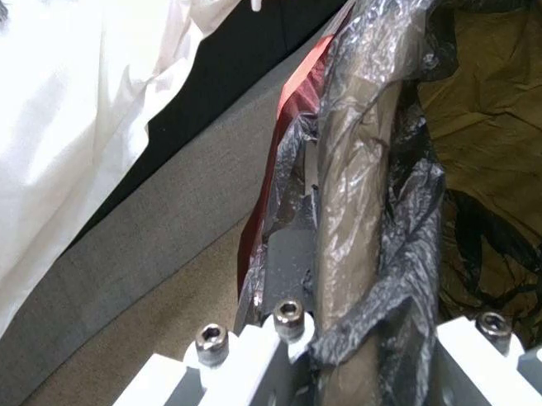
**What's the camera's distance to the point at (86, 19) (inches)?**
Depth: 16.5 inches.

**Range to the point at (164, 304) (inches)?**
Around 26.4 inches.

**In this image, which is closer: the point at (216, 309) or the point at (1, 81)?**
The point at (1, 81), it seems.

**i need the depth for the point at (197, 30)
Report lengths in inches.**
It's roughly 19.4 inches from the lens.

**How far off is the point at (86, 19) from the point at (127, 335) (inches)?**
Estimated: 14.7 inches.

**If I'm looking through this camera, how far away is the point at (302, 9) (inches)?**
Its depth is about 29.1 inches.

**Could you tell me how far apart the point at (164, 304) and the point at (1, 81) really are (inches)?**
I'd say 14.4 inches.

